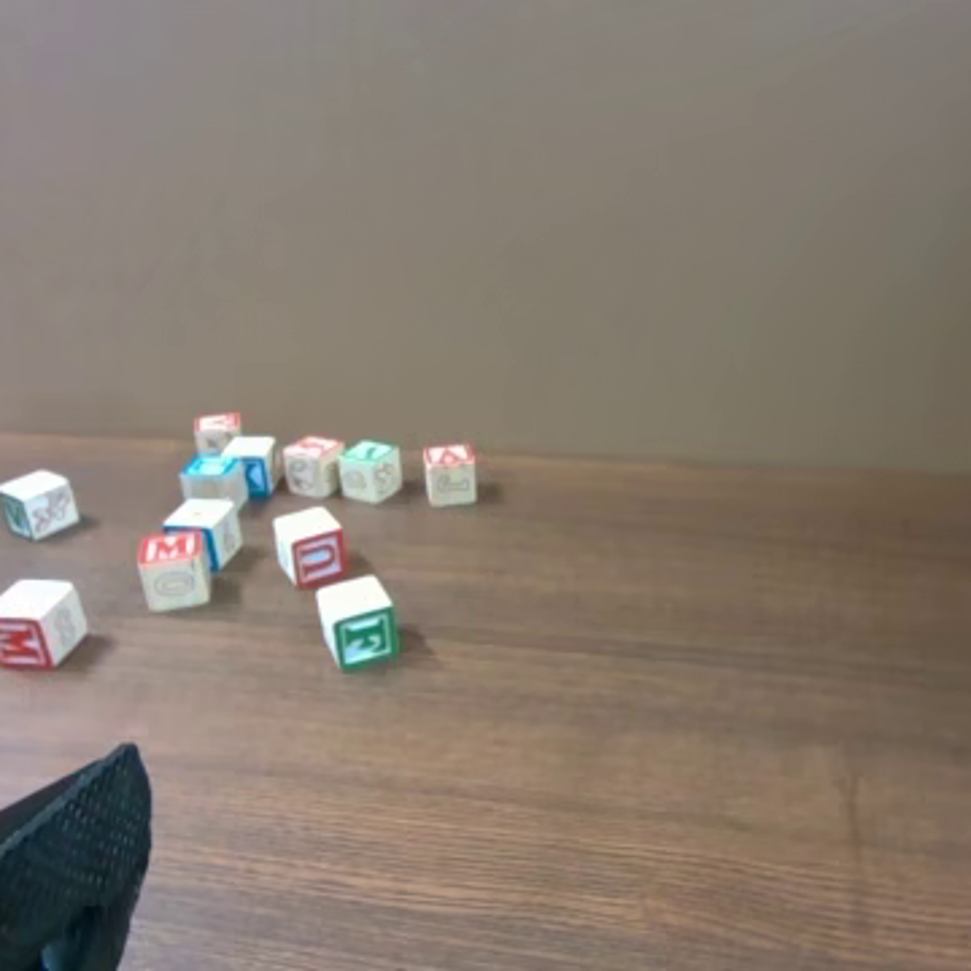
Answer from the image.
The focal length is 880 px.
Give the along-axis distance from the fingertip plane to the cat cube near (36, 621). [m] 0.268 meters
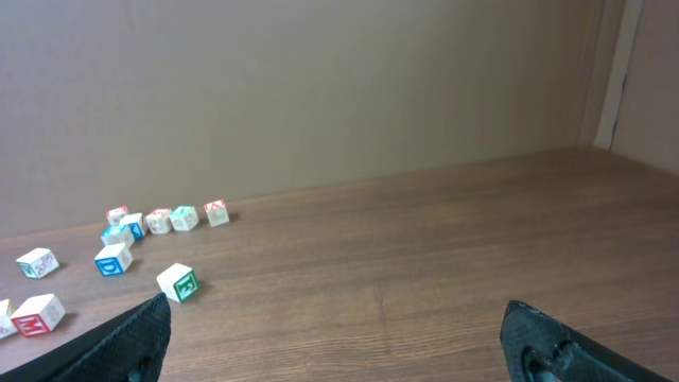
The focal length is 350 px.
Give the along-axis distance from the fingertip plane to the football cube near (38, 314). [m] 0.205 meters
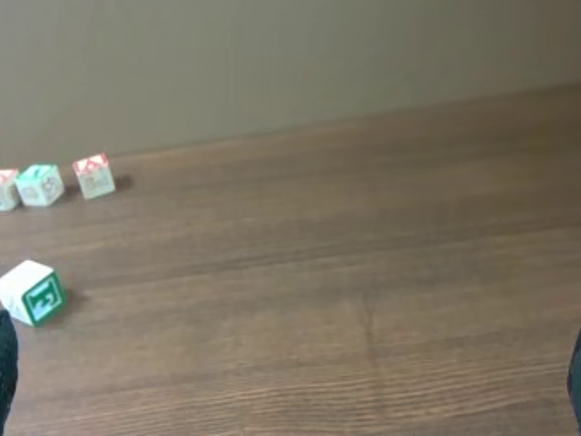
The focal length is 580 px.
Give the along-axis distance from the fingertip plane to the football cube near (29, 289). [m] 0.238 meters
